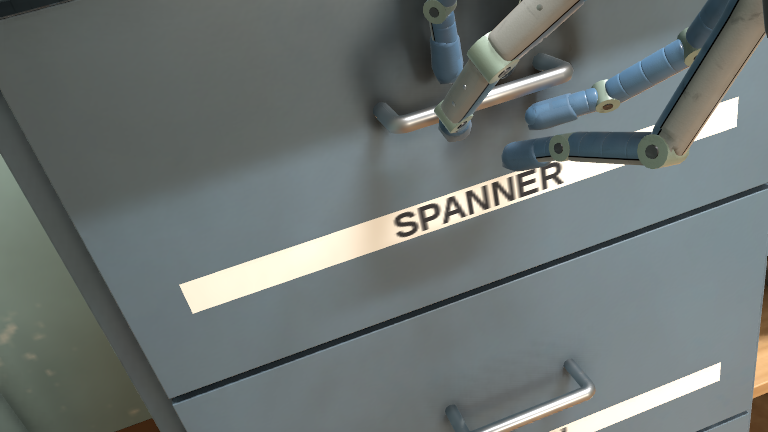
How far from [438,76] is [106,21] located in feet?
0.538

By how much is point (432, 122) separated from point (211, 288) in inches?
6.48

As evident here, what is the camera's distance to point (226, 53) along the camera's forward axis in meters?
0.308

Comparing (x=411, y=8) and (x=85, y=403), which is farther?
(x=85, y=403)

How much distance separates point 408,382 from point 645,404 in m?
0.227

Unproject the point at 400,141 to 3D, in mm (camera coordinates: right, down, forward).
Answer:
(10, -44, 355)

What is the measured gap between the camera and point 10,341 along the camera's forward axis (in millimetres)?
975

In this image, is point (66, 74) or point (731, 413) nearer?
point (66, 74)

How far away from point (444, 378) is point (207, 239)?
0.671 feet

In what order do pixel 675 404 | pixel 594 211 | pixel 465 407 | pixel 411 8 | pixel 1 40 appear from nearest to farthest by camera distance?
pixel 1 40 < pixel 411 8 < pixel 594 211 < pixel 465 407 < pixel 675 404

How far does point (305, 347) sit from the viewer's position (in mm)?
399

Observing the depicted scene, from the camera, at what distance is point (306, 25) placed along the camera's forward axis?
1.027 ft

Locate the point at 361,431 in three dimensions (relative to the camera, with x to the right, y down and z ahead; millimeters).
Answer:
(-17, 158, 444)

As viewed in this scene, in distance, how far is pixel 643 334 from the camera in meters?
0.482

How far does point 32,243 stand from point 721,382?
3.031 feet

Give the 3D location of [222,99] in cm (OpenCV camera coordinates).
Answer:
(-8.5, -6.1, 31.7)

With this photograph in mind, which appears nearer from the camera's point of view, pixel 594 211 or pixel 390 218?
pixel 390 218

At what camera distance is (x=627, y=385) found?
50.3 centimetres

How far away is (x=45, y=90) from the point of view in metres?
0.293

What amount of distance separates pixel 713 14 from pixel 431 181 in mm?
172

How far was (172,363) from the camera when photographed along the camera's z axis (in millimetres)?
376

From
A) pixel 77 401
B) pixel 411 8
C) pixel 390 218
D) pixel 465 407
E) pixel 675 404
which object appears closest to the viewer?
pixel 411 8

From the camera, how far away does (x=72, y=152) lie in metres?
0.308
